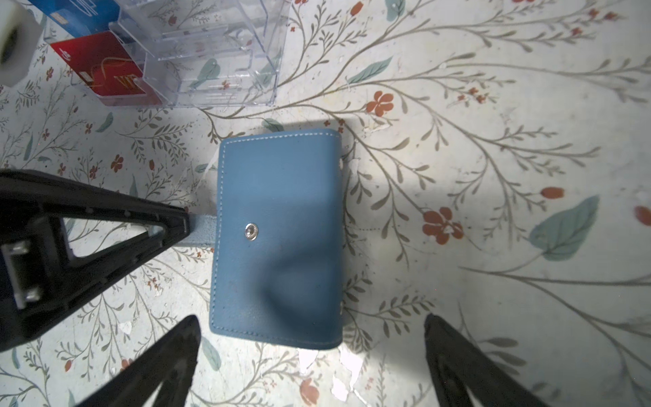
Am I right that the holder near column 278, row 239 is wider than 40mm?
Yes
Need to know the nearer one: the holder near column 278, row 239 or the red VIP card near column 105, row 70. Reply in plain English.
Between the holder near column 278, row 239 and the red VIP card near column 105, row 70, the one closer to the camera is the holder.
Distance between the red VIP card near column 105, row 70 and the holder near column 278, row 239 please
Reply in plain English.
The segment joining the red VIP card near column 105, row 70 and the holder near column 278, row 239 has a length of 215mm.
